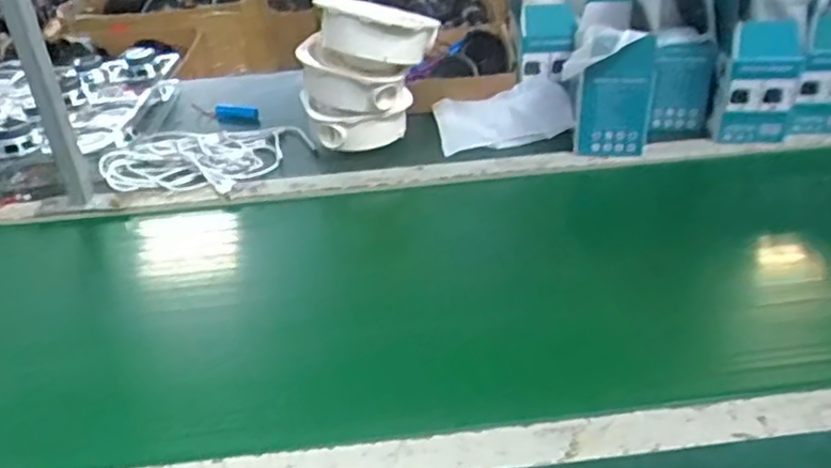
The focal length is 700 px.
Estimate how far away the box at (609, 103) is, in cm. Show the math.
Opposite edges: (634, 40), (632, 156)
Physical size ≈ 13.8 cm
Size in pixels = √((634 − 632)² + (156 − 40)²) = 116 px
Distance from the camera = focal length × physical size ÷ size in pixels = 700 × 13.8 ÷ 116 = 83.3 cm
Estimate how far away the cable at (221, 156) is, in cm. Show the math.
Opposite edges: (98, 164), (317, 153)
Physical size ≈ 28.9 cm
Size in pixels = √((317 − 98)² + (164 − 153)²) = 219 px
Distance from the camera = focal length × physical size ÷ size in pixels = 700 × 28.9 ÷ 219 = 92.4 cm
